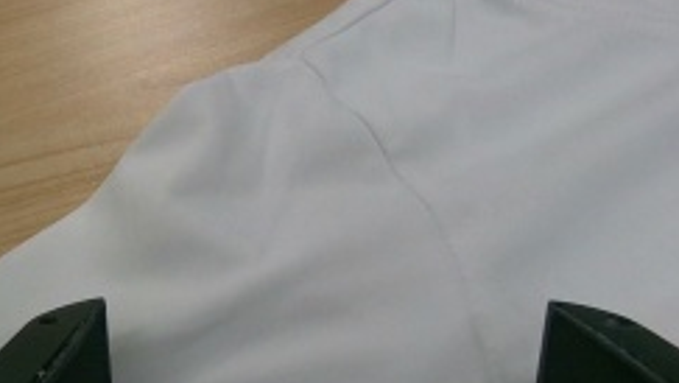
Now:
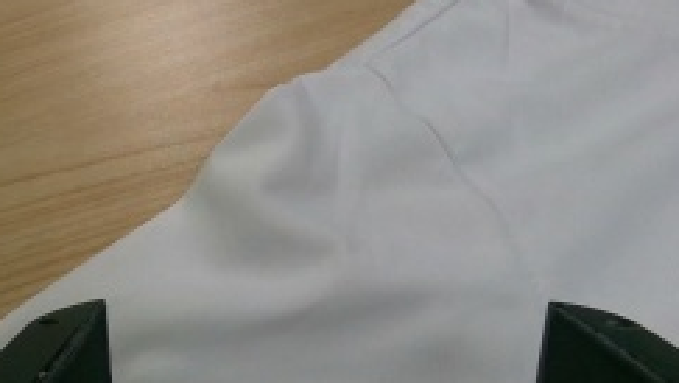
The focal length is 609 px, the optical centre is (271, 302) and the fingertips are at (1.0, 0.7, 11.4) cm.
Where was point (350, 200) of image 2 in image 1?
[274, 201]
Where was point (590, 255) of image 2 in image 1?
[533, 255]
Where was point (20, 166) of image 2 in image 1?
out of view
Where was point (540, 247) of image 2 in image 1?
[479, 247]
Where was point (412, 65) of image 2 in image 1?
[349, 58]
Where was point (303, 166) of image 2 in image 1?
[218, 167]
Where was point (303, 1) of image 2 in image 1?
out of view
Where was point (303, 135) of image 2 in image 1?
[218, 134]
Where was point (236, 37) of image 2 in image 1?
[168, 31]
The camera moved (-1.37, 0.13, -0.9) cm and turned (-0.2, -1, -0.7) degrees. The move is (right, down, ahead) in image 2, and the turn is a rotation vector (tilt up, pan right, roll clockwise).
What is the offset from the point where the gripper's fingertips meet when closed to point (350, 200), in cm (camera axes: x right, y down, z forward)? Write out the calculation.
Same point in image 1: (274, 201)
Lens distortion: small
Without the rotation = (274, 201) rotated by (0.2, 1, 0.7) degrees = (286, 199)
Disparity in x = 286 − 350 = -64 px
Pixels from centre = 286 − 271 = 15 px
Depth = (focal length × move right − pixels from centre × move ahead) ÷ disparity = (609 × (-1.37) − 15 × (-0.9)) ÷ (-64) = (-834.33 − (-13.5)) ÷ (-64) = -820.83 ÷ (-64) = 12.8 cm
Right of the camera = (x − centre x) × depth ÷ focal length = (350 − 271) × 12.8 ÷ 609 = 1.7 cm
Down from the camera = (y − centre y) × depth ÷ focal length = (200 − 302) × 12.8 ÷ 609 = -2.1 cm
From the fingertips = (right, down, depth) − fingertips = (1.7, -2.1, 12.8) − (1.0, 0.7, 11.4) = (0.7, -2.8, 1.4) cm
Between the fingers? no
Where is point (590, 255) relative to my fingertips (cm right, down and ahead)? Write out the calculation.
Same point in image 1: (533, 255)
Lens distortion: small
Without the rotation = (533, 255) rotated by (0.2, 1, 0.7) degrees = (546, 256)
Disparity in x = 546 − 590 = -44 px
Pixels from centre = 546 − 271 = 275 px
Depth = (focal length × move right − pixels from centre × move ahead) ÷ disparity = (609 × (-1.37) − 275 × (-0.9)) ÷ (-44) = (-834.33 − (-247.5)) ÷ (-44) = -586.83 ÷ (-44) = 13.3 cm
Right of the camera = (x − centre x) × depth ÷ focal length = (590 − 271) × 13.3 ÷ 609 = 7.0 cm
Down from the camera = (y − centre y) × depth ÷ focal length = (255 − 302) × 13.3 ÷ 609 = -1.0 cm
From the fingertips = (right, down, depth) − fingertips = (7.0, -1.0, 13.3) − (1.0, 0.7, 11.4) = (6.0, -1.7, 1.9) cm
Between the fingers? no
